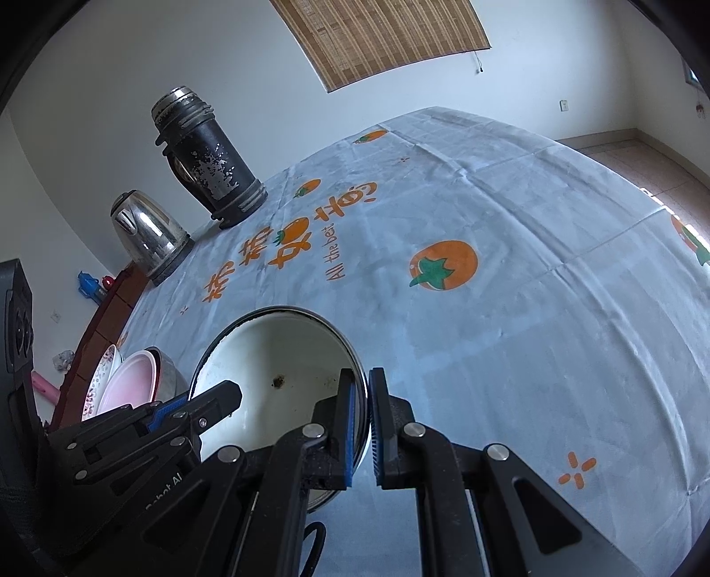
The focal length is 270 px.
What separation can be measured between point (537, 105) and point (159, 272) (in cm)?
241.3

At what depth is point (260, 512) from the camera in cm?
4.5

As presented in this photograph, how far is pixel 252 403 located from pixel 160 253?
0.58m

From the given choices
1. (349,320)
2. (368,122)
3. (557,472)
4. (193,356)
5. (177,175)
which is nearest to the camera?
(557,472)

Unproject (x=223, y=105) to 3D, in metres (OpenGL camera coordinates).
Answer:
(-0.831, 1.242, -1.197)

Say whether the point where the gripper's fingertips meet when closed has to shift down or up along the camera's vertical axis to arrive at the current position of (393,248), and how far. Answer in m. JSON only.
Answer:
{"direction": "up", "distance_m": 0.086}

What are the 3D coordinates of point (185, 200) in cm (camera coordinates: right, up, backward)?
(-126.6, 77.1, -160.8)

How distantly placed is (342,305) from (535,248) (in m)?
0.16

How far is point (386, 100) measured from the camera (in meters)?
1.34

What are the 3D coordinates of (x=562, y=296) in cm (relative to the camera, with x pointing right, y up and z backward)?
(12.8, 0.6, -13.6)

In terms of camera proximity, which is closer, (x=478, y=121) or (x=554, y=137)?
(x=478, y=121)

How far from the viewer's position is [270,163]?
154.1 cm

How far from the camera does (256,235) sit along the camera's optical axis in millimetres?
397

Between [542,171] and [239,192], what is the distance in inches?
19.97

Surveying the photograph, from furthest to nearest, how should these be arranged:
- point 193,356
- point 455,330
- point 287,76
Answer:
point 287,76 → point 193,356 → point 455,330

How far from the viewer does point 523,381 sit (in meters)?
0.12

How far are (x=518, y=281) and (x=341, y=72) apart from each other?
1.76 m

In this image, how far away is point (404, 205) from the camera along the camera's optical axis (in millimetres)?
273

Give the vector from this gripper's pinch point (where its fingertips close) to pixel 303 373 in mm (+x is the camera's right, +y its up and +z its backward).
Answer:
(-31, -1, -16)

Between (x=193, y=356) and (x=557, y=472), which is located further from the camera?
(x=193, y=356)

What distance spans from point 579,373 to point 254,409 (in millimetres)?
189

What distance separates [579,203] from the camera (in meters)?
0.17

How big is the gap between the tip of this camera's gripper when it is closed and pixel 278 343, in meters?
0.05

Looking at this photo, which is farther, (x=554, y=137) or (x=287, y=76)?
(x=554, y=137)

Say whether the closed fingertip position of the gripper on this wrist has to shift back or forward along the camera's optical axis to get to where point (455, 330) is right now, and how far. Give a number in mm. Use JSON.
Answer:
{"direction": "forward", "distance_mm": 29}

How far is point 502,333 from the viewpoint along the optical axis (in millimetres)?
142

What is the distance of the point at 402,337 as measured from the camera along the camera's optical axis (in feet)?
0.56
